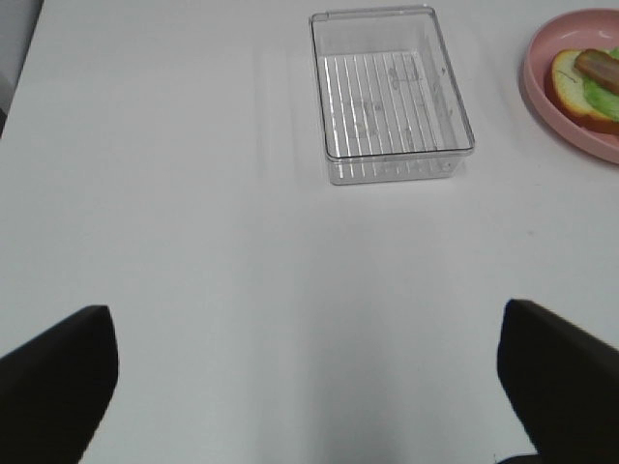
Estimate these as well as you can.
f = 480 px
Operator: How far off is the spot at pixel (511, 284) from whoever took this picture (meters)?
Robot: 0.408 meters
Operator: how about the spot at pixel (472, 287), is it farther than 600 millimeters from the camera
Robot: no
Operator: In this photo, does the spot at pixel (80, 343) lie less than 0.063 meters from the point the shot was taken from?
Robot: no
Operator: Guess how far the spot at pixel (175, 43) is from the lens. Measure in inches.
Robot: 21.6 inches
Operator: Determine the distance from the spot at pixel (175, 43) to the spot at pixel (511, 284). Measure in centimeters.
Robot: 43.5 centimeters
